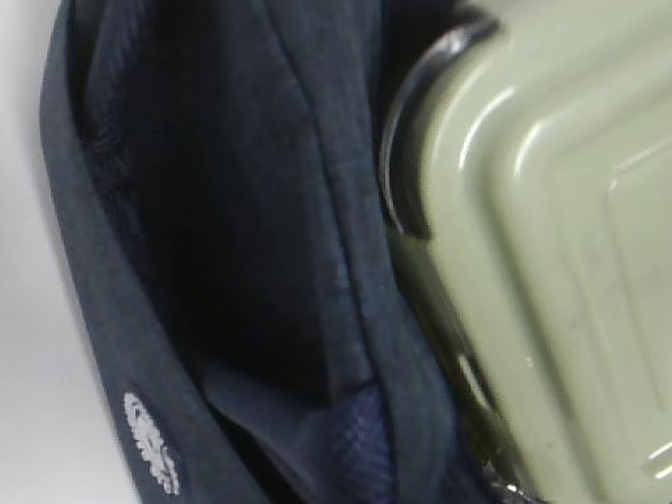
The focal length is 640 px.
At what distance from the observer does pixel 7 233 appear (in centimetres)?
29.1

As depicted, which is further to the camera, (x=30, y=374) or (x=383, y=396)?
(x=30, y=374)

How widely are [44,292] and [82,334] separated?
0.97 inches

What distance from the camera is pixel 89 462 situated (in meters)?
0.283

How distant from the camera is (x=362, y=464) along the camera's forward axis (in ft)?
0.422

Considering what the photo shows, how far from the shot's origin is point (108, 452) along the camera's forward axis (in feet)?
0.937

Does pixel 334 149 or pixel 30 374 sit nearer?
pixel 334 149

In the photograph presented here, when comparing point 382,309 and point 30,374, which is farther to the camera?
point 30,374

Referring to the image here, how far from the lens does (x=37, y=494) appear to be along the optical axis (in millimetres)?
275

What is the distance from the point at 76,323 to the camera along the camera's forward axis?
0.292 meters

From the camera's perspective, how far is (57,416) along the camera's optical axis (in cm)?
28.3

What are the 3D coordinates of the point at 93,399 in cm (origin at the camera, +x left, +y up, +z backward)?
(10.6, -6.4, -28.8)

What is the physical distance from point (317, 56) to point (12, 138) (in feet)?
0.709

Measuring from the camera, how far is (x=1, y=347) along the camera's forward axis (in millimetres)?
281

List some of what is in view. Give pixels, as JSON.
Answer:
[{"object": "box", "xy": [593, 235]}]

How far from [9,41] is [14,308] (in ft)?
0.414

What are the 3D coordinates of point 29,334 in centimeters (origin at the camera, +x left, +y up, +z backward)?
(13.3, -3.5, -28.5)

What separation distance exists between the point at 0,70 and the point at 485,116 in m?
0.259
